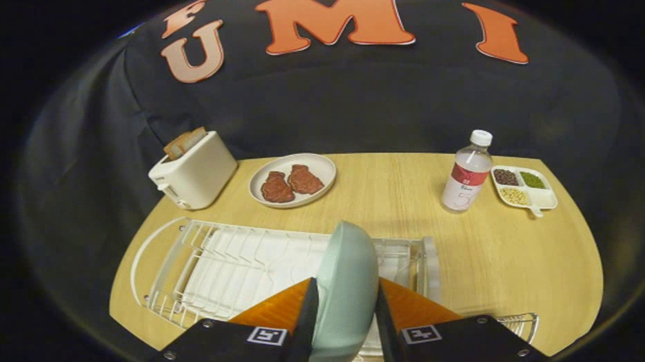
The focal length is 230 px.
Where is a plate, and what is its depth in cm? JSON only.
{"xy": [320, 165], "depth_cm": 48.8}
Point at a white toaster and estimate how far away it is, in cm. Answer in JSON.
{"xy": [191, 177], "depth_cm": 39.9}
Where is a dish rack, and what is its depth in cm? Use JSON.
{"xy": [231, 263], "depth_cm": 35.6}
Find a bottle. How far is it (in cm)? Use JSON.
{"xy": [473, 162], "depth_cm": 28.3}
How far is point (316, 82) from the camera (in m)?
0.421
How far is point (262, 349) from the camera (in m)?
0.063
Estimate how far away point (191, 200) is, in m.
0.431
